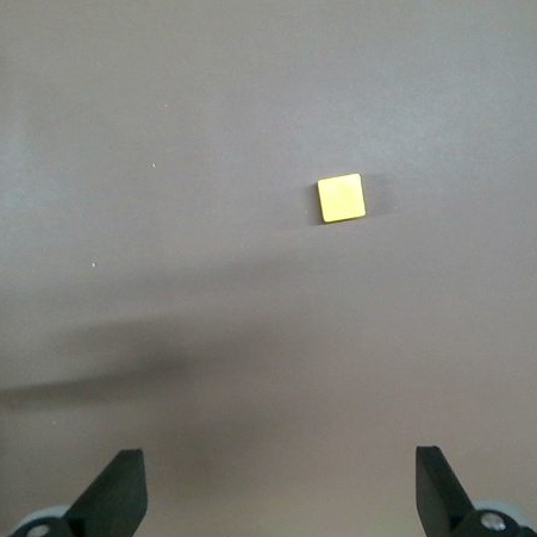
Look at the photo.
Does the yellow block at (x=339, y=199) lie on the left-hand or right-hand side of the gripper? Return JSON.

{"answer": "right"}

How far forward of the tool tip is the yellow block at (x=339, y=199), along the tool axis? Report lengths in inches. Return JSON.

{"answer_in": 15.4}

